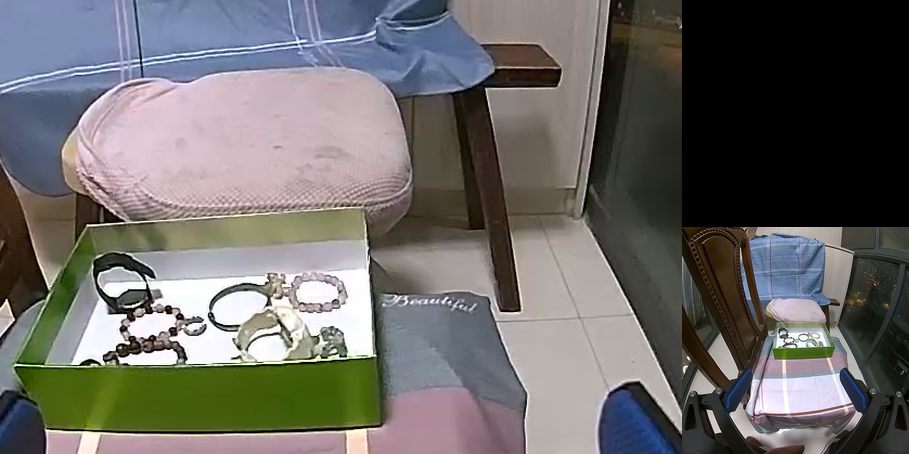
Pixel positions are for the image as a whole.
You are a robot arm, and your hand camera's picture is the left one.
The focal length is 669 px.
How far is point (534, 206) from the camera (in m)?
1.487
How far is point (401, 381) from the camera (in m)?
0.511
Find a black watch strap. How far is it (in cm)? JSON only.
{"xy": [122, 284], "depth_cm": 63.9}
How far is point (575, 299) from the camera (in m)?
1.250
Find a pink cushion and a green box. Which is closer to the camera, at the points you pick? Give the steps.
Pink cushion: at (240, 147), depth ≈ 73.6 cm
Green box: at (207, 401), depth ≈ 46.3 cm
Comparison: 46.3 < 73.6
Closer: green box
